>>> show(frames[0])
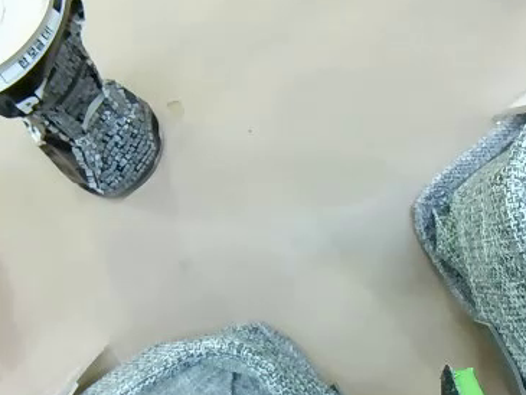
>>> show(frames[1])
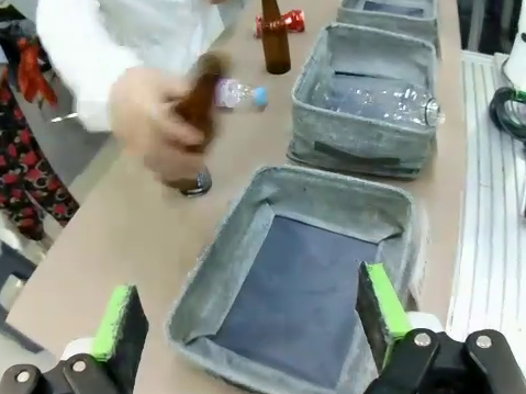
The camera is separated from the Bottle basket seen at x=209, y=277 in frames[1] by 481 millimeters.
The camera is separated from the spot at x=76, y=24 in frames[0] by 174 millimeters.
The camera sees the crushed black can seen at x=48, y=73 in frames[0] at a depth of 167 millimeters.
